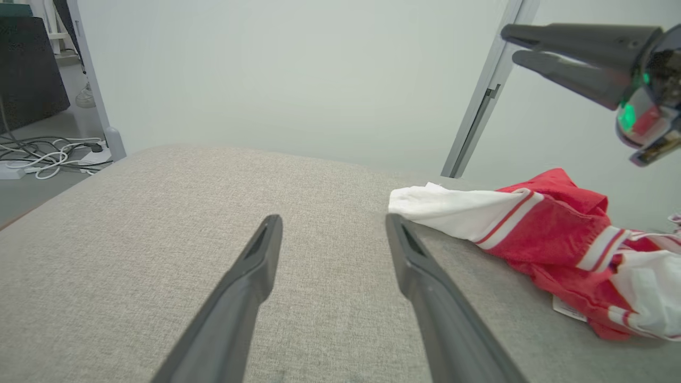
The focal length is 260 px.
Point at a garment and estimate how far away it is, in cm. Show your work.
Location: (542, 233)
Opposite edges: (530, 276), (580, 188)
Size in pixels = √((580 - 530)² + (276 - 188)²) = 101 px
True size ≈ 9.6 cm
Distance = focal length · true size / size in pixels = 260 · 9.6 / 101 = 24.7 cm
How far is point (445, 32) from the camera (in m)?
0.573
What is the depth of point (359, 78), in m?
0.636
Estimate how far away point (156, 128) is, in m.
0.730
